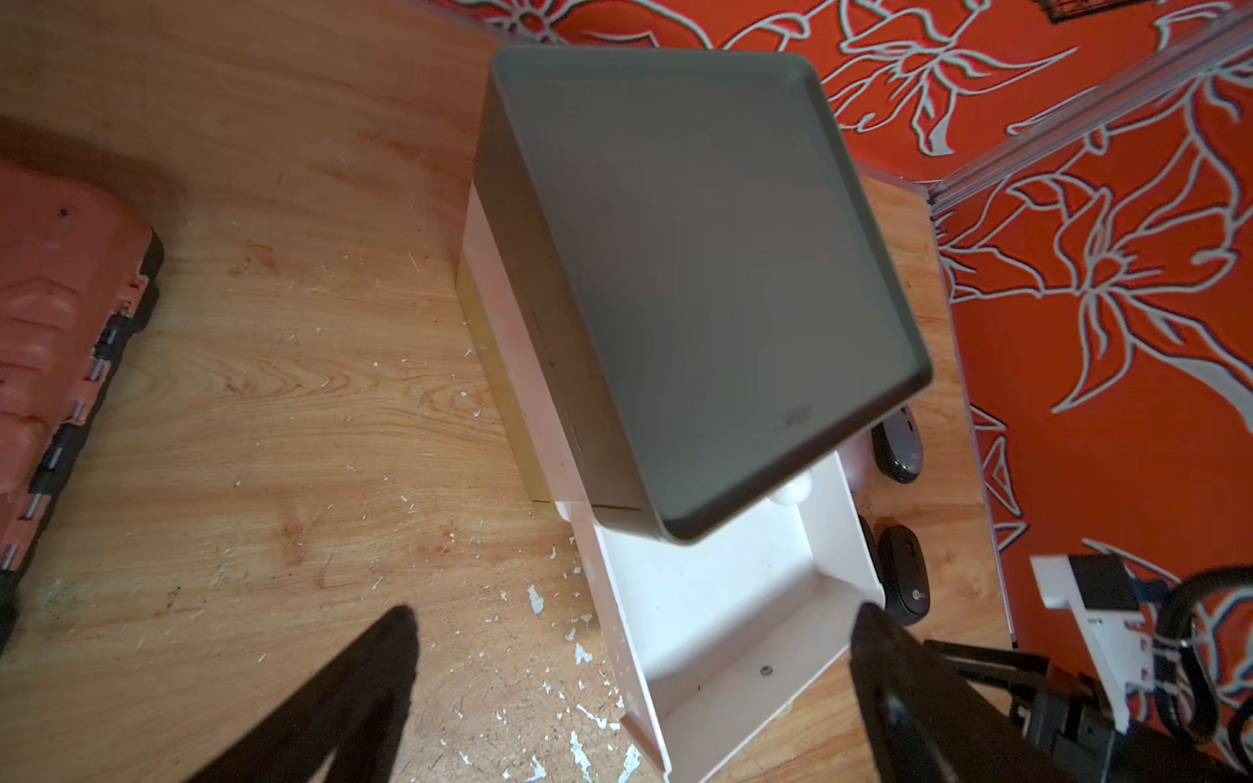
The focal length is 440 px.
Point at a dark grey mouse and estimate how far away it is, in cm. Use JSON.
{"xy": [898, 442], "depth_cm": 51.7}
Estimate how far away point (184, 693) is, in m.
0.25
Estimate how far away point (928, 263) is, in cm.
67.6
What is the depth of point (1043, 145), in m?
0.63
